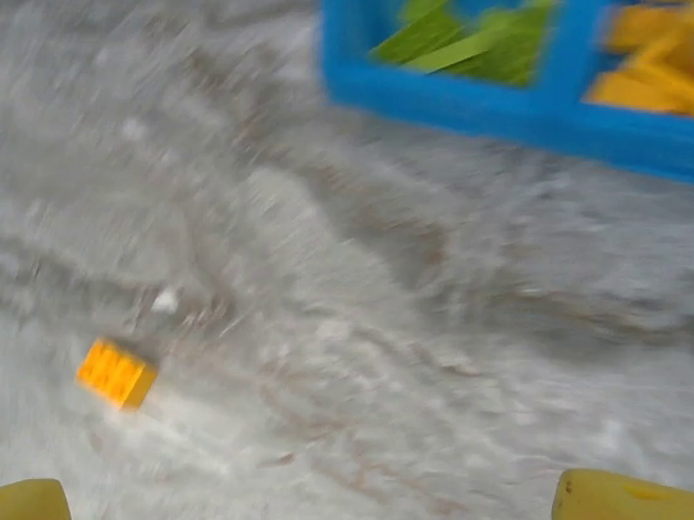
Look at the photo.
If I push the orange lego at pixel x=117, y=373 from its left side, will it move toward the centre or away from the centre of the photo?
Toward the centre
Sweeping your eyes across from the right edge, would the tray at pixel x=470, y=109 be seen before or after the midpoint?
Before
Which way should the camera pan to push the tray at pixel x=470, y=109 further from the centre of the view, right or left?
Left
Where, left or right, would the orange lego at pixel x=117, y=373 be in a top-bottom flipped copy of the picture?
Left
